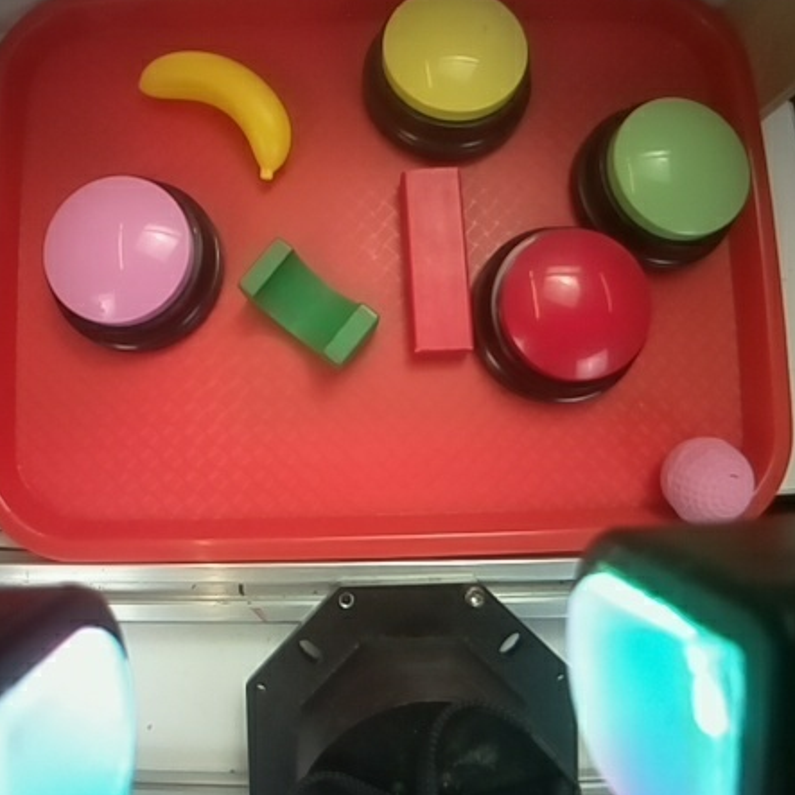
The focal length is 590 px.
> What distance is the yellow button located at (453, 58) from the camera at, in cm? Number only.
27.1
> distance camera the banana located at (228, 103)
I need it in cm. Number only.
29.2
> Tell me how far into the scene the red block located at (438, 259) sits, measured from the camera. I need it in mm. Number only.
284
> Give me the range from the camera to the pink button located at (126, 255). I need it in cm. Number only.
26.5
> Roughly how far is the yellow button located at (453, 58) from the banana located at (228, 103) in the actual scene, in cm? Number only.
11.2
